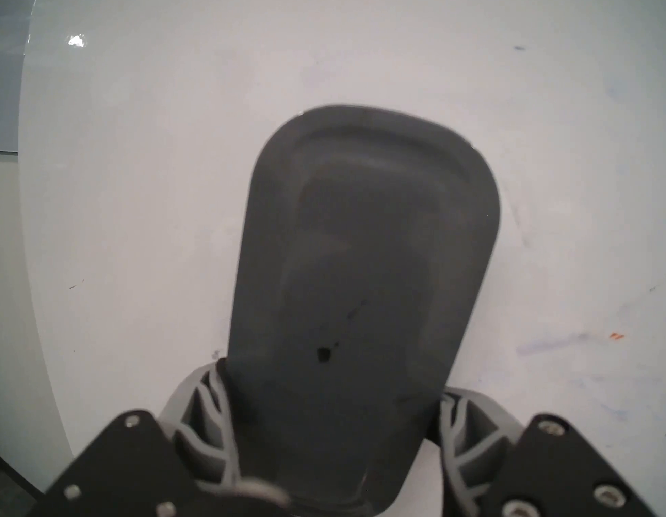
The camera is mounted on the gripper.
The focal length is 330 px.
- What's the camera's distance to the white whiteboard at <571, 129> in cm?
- Its depth is about 8 cm.
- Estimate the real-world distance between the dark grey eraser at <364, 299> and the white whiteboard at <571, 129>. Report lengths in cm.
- 7 cm
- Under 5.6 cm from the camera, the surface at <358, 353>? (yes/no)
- No
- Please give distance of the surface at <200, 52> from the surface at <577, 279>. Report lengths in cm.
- ~13 cm
